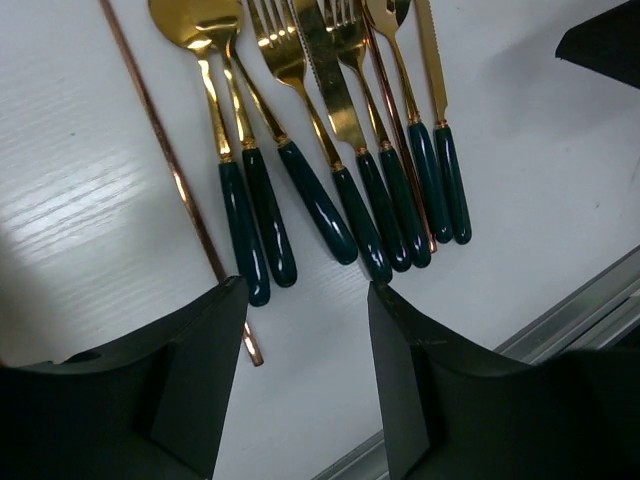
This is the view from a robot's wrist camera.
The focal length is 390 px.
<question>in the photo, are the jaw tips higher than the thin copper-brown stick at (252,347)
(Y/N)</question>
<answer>Y</answer>
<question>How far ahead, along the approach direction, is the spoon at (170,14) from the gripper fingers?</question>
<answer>~12.2 cm</answer>
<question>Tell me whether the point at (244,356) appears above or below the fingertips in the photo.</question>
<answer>below</answer>
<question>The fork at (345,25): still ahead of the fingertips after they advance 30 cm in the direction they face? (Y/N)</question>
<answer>N</answer>
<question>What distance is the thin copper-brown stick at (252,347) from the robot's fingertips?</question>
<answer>~10.3 cm</answer>
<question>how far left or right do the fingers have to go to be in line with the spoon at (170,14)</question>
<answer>6.7 cm to the left</answer>
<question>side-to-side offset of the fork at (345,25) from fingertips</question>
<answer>1.9 cm to the right</answer>
